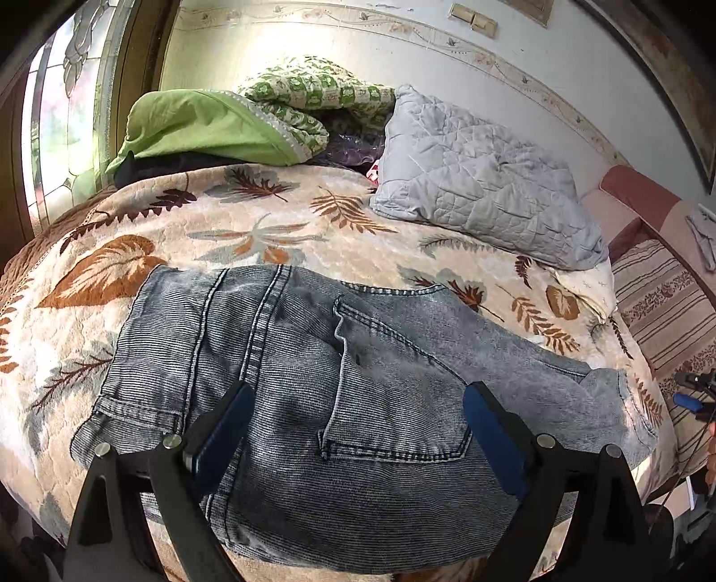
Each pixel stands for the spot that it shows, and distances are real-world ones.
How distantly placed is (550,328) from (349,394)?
39.4 cm

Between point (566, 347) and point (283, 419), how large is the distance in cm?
40.8

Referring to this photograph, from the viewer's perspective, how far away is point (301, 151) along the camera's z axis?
1.559 ft

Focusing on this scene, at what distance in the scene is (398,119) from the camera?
51.6 centimetres

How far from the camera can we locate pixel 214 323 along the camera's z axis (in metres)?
0.148

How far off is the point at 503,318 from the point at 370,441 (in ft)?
0.955

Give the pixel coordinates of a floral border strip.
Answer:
(447, 45)

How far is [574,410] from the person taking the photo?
20.6 cm

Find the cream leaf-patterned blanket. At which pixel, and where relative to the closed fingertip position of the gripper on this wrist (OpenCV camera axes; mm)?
(277, 215), offset (-117, -172, 247)

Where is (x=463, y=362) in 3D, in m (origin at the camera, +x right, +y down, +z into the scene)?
(0.099, 0.050, 0.238)

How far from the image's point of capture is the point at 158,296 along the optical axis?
0.150 metres

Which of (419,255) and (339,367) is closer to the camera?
(339,367)

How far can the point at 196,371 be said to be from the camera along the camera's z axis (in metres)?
0.129

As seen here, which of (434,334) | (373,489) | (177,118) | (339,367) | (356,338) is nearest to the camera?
(373,489)

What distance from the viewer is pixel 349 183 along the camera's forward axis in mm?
543

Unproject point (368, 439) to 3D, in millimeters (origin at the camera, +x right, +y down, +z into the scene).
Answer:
(6, 70, 136)

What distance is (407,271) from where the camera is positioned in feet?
1.173

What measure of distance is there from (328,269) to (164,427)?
236 millimetres

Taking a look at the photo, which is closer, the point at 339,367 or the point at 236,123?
the point at 339,367
